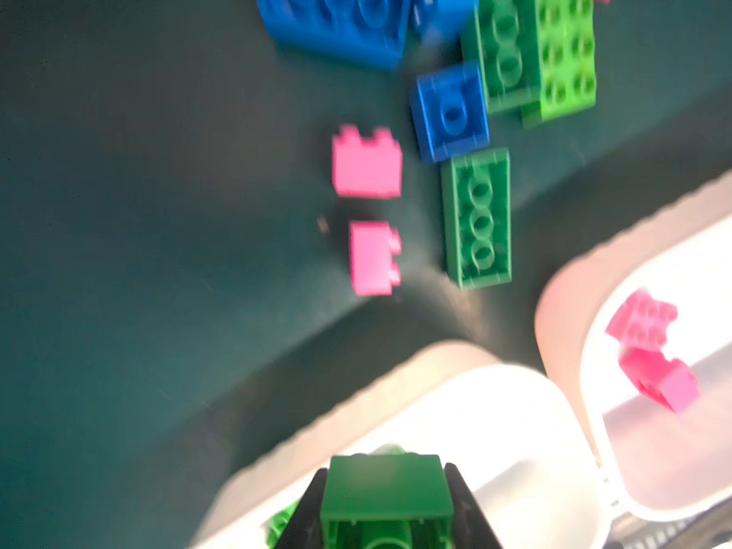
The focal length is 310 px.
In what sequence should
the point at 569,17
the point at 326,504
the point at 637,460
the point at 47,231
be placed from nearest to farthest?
the point at 326,504 < the point at 569,17 < the point at 47,231 < the point at 637,460

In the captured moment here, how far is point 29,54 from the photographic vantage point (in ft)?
0.52

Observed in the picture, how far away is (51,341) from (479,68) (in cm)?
27.1

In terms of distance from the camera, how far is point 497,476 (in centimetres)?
23.0

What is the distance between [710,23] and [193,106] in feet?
0.97

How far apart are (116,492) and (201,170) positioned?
209 millimetres

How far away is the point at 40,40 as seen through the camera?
0.516 ft

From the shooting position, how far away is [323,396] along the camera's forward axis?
0.680ft

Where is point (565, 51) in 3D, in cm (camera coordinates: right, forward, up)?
(10.1, 15.5, 10.5)

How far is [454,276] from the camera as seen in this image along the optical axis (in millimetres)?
179

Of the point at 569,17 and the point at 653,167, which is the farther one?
the point at 653,167

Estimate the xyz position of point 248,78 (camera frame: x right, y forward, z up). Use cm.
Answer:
(-5.8, 16.5, 9.2)

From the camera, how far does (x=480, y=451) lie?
224mm

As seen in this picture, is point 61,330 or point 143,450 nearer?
point 61,330

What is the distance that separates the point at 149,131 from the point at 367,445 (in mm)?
184

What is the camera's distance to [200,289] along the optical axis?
0.612 ft

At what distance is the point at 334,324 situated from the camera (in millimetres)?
197
